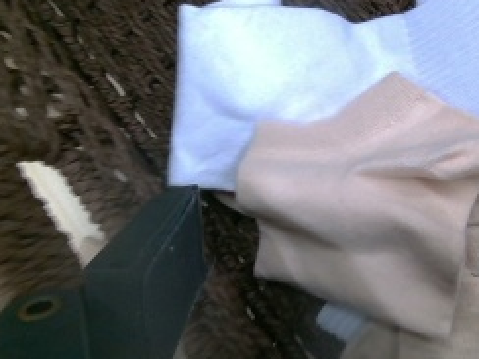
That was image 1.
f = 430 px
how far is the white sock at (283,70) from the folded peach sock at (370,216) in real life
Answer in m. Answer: 0.070 metres.
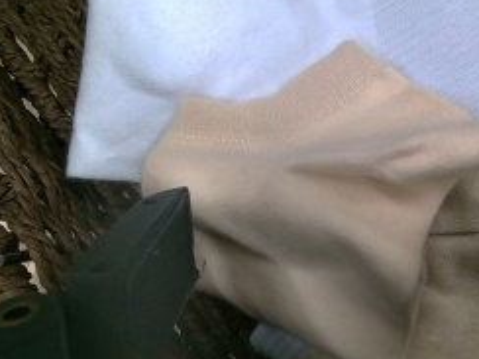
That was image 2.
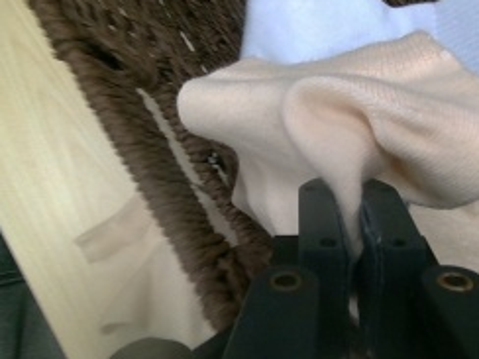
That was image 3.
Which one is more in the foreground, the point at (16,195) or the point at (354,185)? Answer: The point at (354,185).
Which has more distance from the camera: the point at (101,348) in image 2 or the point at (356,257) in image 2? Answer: The point at (356,257) in image 2.
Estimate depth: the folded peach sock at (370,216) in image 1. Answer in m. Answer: 0.136 metres.
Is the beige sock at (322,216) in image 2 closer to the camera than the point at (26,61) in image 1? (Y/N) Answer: Y.
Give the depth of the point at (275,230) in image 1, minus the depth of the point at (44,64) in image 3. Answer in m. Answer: -0.128 metres.
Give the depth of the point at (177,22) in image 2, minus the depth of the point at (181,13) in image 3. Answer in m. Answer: -0.114 metres.
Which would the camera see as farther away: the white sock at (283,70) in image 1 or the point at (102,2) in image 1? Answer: The point at (102,2) in image 1.
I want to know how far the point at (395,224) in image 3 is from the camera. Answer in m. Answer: 0.082 metres.
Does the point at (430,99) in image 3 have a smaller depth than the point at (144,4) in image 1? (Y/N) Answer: Y.
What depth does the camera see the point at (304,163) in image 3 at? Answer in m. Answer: 0.115 metres.
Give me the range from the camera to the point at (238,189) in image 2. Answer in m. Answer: 0.114 metres.
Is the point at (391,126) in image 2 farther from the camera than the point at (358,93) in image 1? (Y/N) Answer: N.
